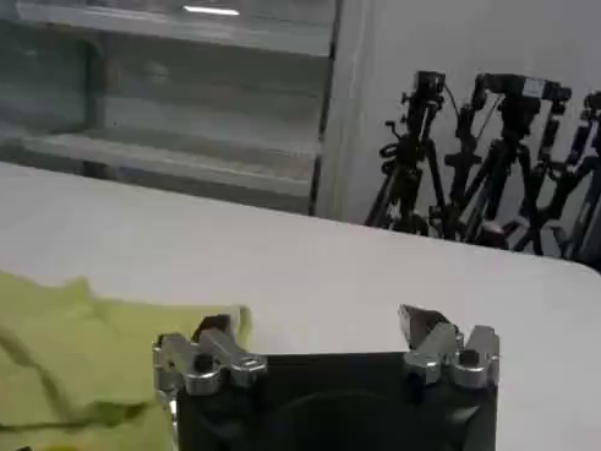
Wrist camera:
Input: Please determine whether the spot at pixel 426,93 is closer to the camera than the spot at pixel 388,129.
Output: Yes
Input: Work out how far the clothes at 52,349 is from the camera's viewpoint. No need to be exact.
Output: The clothes at 52,349 appears at a camera distance of 0.3 meters.
